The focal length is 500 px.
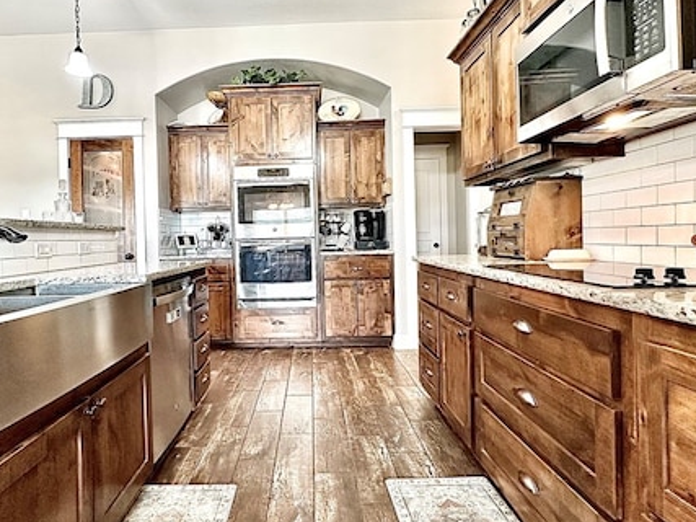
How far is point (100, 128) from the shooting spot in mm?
4451

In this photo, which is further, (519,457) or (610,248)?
(610,248)

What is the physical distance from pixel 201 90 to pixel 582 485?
4867 millimetres

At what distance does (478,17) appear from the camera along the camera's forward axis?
261cm

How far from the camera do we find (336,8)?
424cm

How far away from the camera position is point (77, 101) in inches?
175

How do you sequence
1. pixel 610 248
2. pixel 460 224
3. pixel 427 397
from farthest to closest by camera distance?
pixel 460 224 → pixel 427 397 → pixel 610 248

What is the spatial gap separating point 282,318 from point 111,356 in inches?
122

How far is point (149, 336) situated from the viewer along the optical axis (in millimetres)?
1956

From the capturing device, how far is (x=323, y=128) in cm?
493

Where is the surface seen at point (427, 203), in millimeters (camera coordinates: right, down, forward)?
(976, -740, 6356)

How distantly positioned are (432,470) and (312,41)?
3.80m

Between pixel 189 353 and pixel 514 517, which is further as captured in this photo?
pixel 189 353

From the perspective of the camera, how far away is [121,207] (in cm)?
521

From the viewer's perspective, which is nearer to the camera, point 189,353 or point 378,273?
point 189,353

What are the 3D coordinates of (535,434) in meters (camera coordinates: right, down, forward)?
(0.55, 0.52, 1.57)

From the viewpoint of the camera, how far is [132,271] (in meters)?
2.18

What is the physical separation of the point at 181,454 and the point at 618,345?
196 centimetres

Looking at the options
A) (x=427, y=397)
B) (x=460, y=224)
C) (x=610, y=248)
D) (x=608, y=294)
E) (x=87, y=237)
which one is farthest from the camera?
(x=460, y=224)

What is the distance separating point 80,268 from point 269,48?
2914mm

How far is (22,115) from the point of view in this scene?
4.42 metres

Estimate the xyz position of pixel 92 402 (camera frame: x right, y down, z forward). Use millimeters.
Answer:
(-744, 407, 1383)

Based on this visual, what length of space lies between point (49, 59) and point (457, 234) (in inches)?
193
